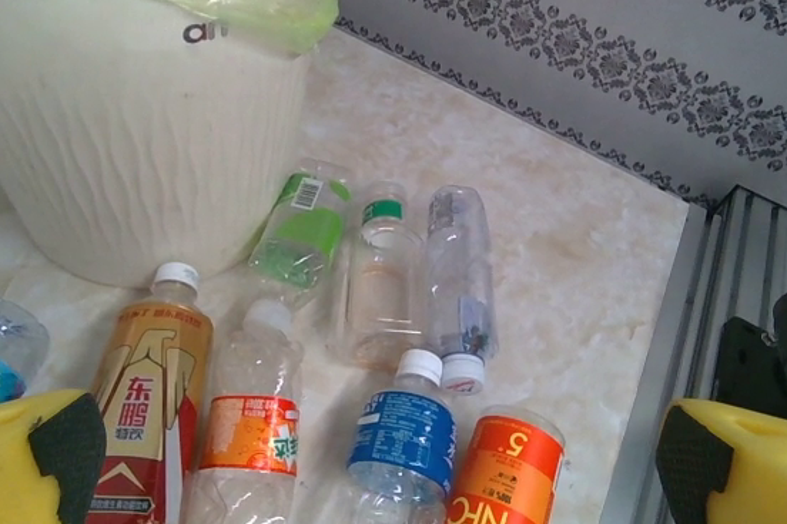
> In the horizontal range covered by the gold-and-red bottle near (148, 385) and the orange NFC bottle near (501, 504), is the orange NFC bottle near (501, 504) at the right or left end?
Right.
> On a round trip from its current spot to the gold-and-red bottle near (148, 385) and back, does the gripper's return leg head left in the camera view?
No.
